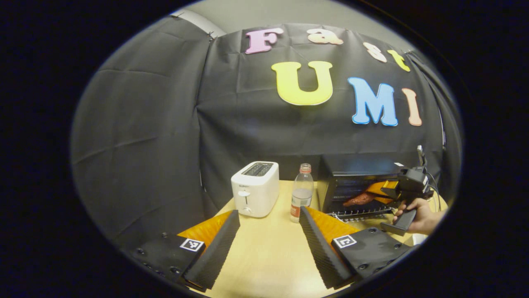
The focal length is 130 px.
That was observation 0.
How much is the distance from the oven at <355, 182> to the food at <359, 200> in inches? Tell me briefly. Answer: Estimated: 3.2 in.
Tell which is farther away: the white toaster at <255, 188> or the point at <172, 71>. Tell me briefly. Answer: Looks like the point at <172, 71>.
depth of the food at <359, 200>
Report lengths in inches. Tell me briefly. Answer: It's 12.6 in away.
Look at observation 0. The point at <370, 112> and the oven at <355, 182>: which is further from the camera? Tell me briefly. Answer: It's the point at <370, 112>.
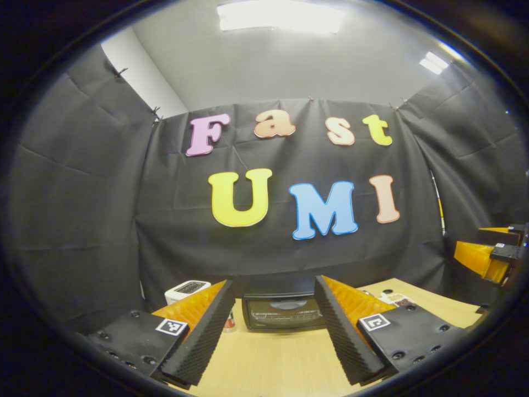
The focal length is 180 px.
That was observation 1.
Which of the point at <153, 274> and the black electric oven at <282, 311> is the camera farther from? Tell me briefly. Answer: The point at <153, 274> is deeper.
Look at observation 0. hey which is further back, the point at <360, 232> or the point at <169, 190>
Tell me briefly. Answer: The point at <169, 190> is further away.
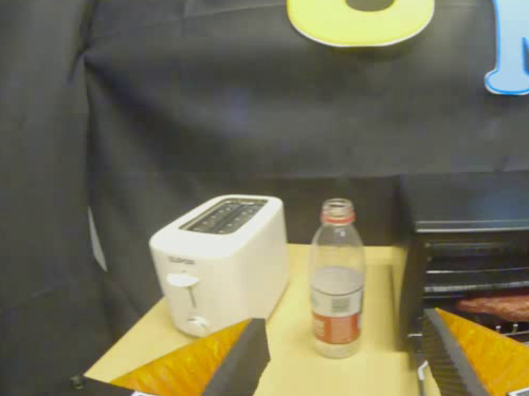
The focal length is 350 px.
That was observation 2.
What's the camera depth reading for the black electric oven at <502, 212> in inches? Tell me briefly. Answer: It's 12.3 in away.
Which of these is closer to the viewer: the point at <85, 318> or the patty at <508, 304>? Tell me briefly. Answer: The patty at <508, 304> is in front.
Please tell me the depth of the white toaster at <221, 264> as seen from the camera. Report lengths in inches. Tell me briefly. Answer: 15.1 in.
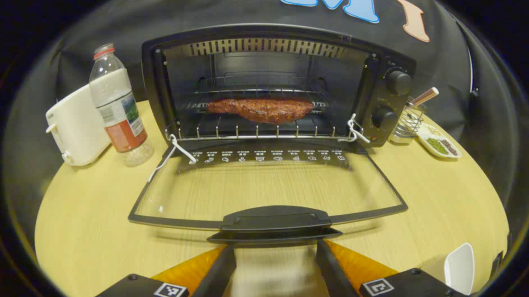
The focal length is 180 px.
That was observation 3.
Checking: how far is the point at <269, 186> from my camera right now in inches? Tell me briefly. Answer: The point at <269, 186> sits about 8.4 in away.
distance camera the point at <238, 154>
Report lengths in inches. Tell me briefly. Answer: I'd say 10.2 in.
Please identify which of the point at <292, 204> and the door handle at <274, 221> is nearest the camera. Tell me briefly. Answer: The door handle at <274, 221> is in front.
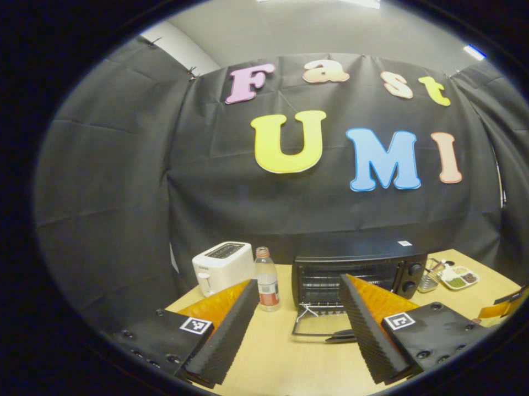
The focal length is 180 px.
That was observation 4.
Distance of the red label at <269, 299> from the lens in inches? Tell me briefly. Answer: Approximately 16.3 in.
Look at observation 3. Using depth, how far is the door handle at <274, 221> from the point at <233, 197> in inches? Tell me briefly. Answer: That's roughly 3.1 in.
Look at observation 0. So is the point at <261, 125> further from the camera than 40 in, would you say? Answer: No
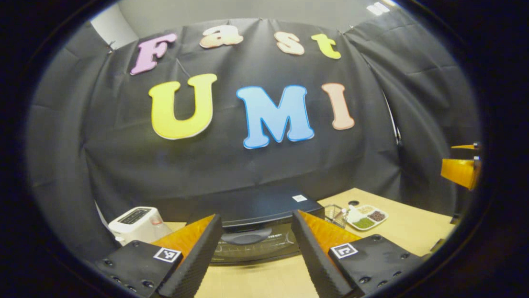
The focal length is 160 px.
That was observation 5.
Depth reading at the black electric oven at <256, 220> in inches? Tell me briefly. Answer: Roughly 12.6 in from the viewpoint.
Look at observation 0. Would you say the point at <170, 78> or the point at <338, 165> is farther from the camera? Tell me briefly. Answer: My answer is the point at <170, 78>.
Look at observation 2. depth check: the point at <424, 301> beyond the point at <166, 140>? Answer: No
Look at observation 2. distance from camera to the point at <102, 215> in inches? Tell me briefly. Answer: Approximately 33.7 in.
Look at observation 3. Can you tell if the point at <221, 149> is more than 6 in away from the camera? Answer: Yes
